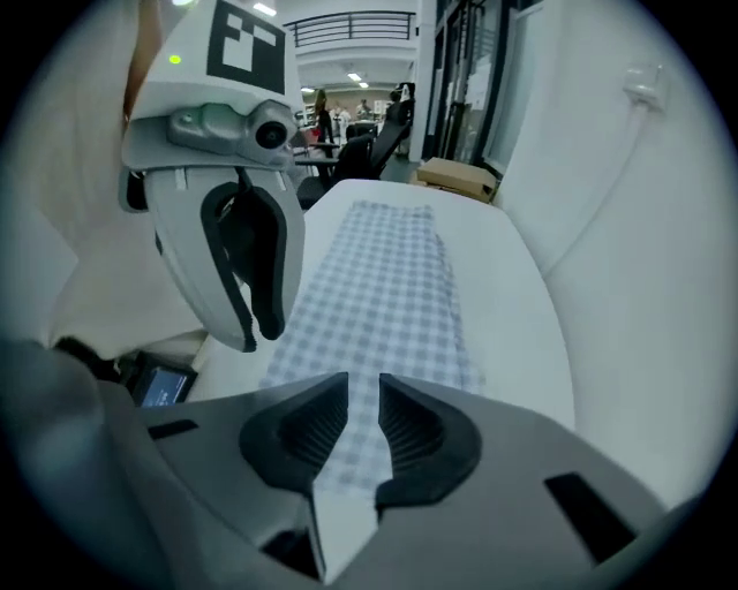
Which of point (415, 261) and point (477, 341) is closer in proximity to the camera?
point (477, 341)

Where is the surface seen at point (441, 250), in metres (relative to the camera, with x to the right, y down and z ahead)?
(0.158, -0.084, 0.342)

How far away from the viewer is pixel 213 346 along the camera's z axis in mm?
209

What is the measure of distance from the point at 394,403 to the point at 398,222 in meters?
0.39

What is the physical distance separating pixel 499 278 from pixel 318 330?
357mm

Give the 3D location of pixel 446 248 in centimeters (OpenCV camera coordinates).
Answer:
(17.5, -9.2, 34.9)

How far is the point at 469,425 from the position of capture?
0.05 m

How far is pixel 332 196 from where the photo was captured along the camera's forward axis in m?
0.48

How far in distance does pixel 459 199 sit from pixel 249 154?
63.1 centimetres

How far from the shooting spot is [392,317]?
0.25 meters

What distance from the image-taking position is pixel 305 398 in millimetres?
73

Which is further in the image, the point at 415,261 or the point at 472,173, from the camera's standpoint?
the point at 472,173

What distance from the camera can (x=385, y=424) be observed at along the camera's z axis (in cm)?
9.7

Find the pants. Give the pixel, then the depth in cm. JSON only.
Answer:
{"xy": [381, 288], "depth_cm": 27.9}

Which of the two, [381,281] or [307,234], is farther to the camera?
[307,234]

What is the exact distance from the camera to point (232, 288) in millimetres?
74

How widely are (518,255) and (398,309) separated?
1.230 ft

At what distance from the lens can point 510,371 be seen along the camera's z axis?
0.20m
